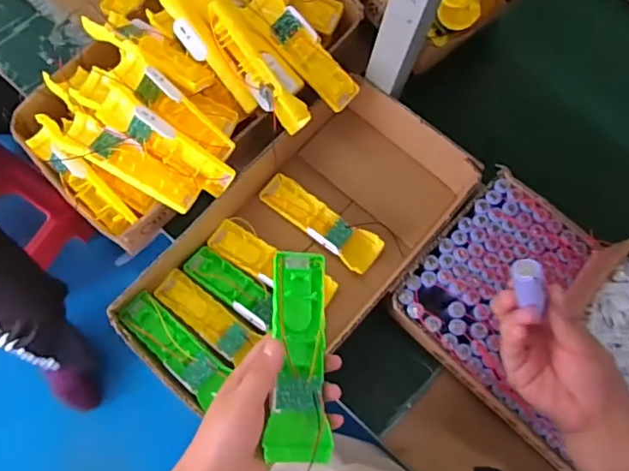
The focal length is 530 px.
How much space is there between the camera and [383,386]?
633mm

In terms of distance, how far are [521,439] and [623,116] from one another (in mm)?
609

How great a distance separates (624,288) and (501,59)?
0.579 m

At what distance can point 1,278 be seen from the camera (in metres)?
0.861

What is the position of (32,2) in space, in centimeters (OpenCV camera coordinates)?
(-40.2, -33.0, 75.3)

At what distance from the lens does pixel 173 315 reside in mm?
596

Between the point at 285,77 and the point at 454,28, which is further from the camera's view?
the point at 454,28

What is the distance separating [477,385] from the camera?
571 millimetres

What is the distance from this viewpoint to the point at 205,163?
1.952 feet

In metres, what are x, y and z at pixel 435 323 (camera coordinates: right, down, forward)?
(0.130, 0.096, 0.580)

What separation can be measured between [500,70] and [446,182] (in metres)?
0.422

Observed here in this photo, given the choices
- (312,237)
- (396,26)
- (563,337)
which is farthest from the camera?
(312,237)

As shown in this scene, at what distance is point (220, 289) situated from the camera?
62.0 cm

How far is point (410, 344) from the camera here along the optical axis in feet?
2.092

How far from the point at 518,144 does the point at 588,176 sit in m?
0.136

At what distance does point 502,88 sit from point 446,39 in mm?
367

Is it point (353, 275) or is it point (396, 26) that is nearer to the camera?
point (396, 26)

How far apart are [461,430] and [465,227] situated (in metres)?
0.234

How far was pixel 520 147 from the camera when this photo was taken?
3.450 ft

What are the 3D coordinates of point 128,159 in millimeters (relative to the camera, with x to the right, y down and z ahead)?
(-205, -83, 580)

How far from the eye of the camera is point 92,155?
1.856 feet

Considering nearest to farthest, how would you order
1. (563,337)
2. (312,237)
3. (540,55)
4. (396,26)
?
(563,337) → (396,26) → (312,237) → (540,55)
